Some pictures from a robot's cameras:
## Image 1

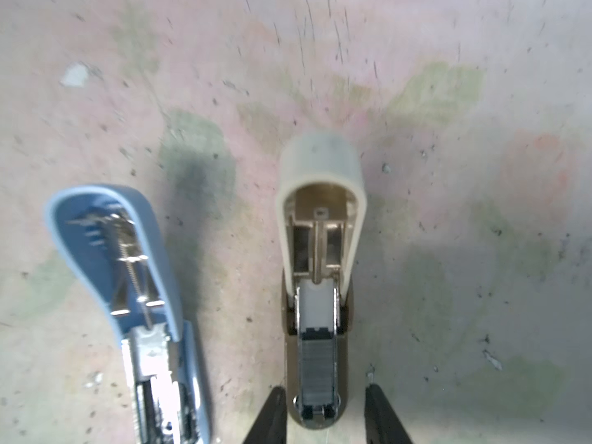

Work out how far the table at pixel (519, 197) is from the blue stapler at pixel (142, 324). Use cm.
17.7 cm

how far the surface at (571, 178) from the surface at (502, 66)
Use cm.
6.2 cm

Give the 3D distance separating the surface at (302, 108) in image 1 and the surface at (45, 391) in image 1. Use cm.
16.4 cm

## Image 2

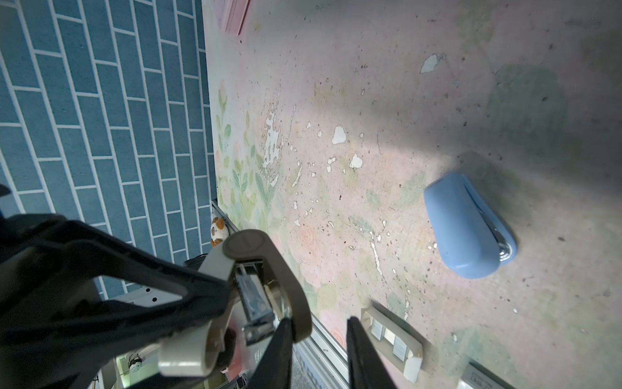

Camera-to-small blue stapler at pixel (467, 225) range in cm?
12.2 cm

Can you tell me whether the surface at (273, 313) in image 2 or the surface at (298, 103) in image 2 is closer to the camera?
The surface at (273, 313) in image 2

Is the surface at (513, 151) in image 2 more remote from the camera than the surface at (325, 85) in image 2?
No

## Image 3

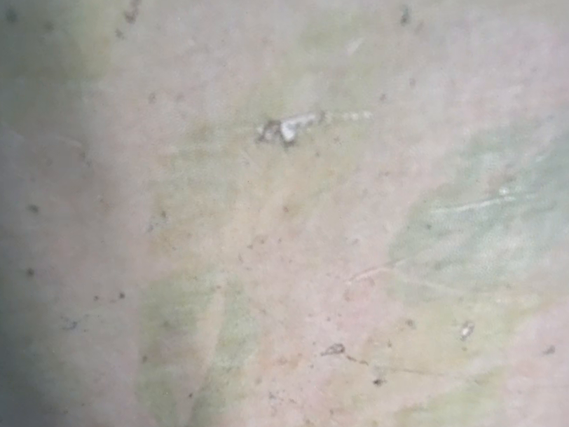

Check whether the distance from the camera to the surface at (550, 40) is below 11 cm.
Yes

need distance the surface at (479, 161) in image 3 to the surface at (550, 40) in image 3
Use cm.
1.5 cm

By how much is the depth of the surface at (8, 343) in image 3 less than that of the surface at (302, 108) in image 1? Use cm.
6.4 cm

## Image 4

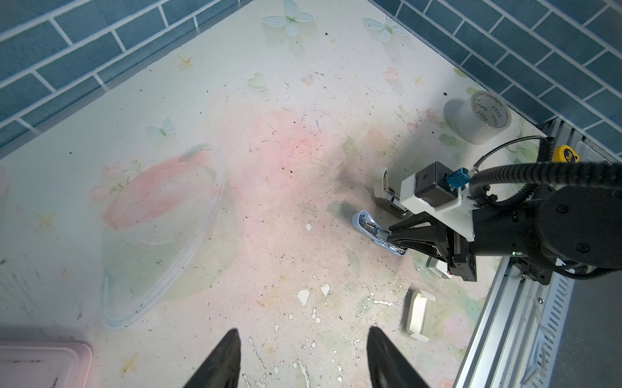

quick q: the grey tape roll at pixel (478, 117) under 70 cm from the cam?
Yes

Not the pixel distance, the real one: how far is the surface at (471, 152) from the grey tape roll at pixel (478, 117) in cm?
6.6 cm

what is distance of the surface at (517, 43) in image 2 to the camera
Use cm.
12.3 cm

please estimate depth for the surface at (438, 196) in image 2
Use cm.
13.8 cm

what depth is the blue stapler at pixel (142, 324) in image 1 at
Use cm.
11.4 cm

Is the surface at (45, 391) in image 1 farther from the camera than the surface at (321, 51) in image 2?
No

